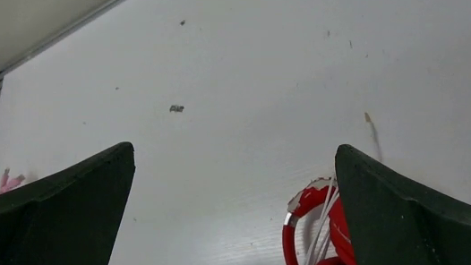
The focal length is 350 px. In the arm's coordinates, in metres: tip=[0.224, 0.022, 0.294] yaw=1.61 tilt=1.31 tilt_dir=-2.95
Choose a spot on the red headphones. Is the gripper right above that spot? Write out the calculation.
Red headphones: pixel (329, 260)
Spot straight below the gripper: (372, 214)
Offset right in the picture: about -0.037 m
Offset up in the picture: about -0.046 m
Picture right, in the arm's axes = (cos(yaw), sin(yaw)) = (cos(1.61), sin(1.61)) = (-0.039, 0.999)
Picture up, in the arm's axes = (-sin(yaw), cos(yaw)) = (-0.999, -0.039)
Move = offset right * picture right + offset up * picture up = -0.037 * (-0.039, 0.999) + (-0.046) * (-0.999, -0.039) = (0.047, -0.035) m
New position = tip + move = (0.224, 0.022) + (0.047, -0.035) = (0.271, -0.013) m
Distance to move = sqrt(0.047^2 + (-0.035)^2) = 0.059 m
Lined up (within 0.02 m)? 0.059 >= 0.02, so no
